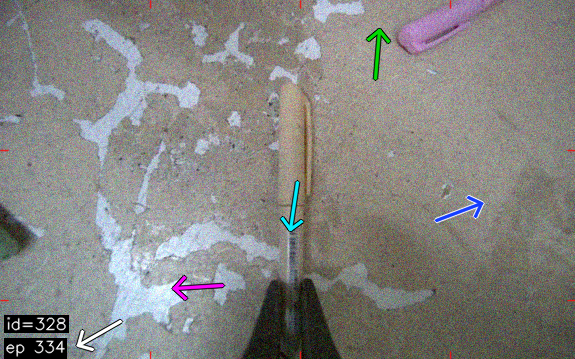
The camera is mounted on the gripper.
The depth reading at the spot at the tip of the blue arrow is 11.8 cm.
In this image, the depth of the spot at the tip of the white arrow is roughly 8.8 cm.
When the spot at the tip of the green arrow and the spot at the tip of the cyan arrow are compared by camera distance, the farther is the spot at the tip of the green arrow.
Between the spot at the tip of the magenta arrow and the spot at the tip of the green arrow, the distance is 17.7 cm.
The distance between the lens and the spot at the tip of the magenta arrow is 9.5 cm.
